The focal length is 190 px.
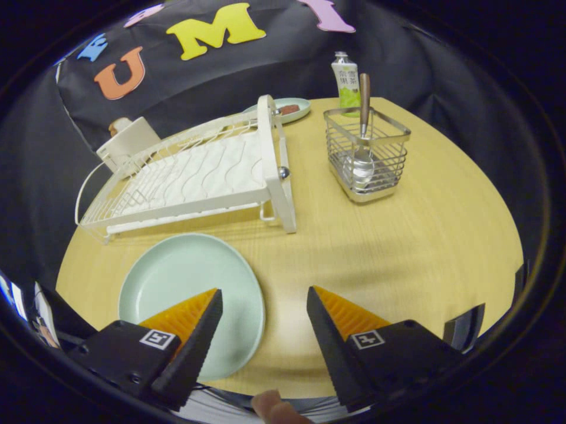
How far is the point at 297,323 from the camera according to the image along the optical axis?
142mm

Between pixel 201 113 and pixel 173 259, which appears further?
pixel 201 113

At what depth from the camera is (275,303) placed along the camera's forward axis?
159 millimetres

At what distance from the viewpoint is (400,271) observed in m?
0.154

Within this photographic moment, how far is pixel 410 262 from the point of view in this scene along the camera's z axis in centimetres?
15.8

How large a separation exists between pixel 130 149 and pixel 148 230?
1.244 ft

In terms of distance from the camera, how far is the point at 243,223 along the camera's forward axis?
9.20 inches

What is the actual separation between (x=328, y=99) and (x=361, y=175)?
20.27 inches

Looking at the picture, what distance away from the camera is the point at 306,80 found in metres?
0.543

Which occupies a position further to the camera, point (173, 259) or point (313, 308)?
point (173, 259)

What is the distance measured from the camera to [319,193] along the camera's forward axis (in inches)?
9.71

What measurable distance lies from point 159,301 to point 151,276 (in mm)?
44

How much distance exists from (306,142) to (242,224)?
229 mm

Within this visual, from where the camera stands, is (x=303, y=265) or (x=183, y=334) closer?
(x=183, y=334)

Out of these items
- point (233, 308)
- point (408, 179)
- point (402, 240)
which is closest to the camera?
point (233, 308)

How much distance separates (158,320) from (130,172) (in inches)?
22.83

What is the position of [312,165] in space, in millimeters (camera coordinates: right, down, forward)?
(47, -85, 292)

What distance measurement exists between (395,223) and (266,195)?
0.498 feet

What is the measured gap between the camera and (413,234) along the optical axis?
178 millimetres

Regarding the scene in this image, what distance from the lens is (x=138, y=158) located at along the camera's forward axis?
35.0cm

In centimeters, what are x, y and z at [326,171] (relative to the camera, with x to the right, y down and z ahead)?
(6.6, -7.1, 27.6)

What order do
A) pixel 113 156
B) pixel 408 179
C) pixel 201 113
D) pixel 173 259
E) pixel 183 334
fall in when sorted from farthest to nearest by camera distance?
pixel 201 113 > pixel 113 156 > pixel 408 179 > pixel 173 259 > pixel 183 334

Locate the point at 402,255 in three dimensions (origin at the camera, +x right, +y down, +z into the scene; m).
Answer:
(0.127, 0.051, 0.165)
